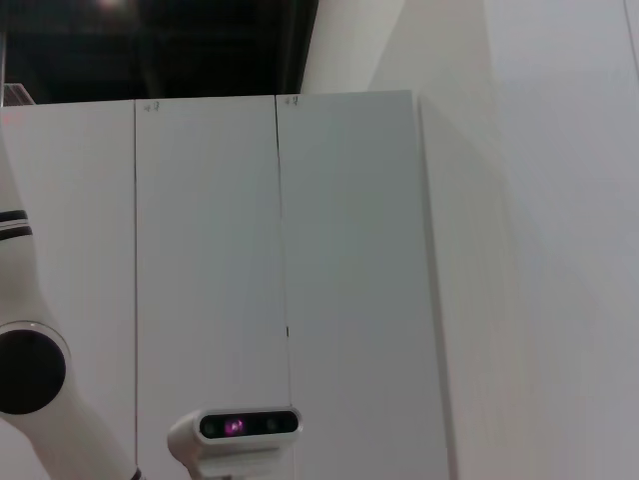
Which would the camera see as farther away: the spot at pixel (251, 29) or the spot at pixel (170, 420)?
spot at pixel (251, 29)

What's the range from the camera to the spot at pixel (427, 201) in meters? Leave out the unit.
1.40

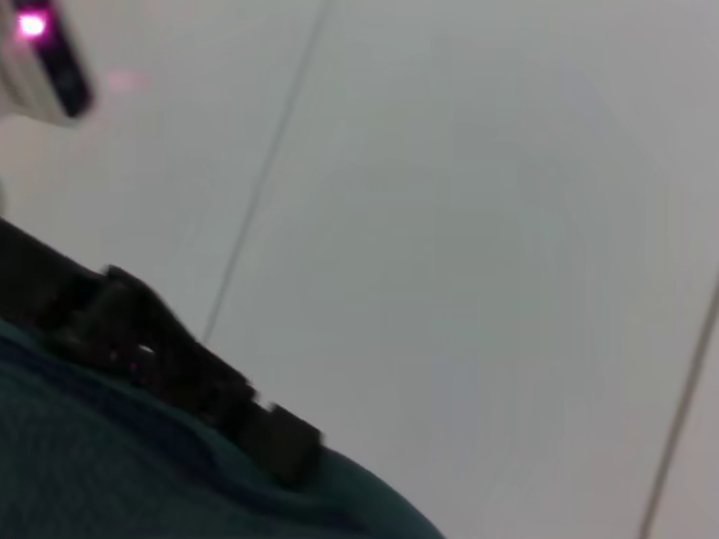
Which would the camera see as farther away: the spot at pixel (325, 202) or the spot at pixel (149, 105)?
spot at pixel (149, 105)

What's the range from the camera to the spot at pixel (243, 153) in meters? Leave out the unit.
0.61

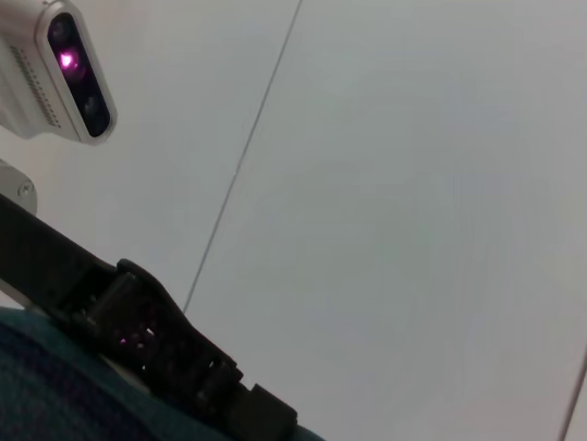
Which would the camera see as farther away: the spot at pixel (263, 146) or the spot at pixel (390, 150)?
spot at pixel (263, 146)

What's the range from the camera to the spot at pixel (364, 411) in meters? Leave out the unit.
0.45

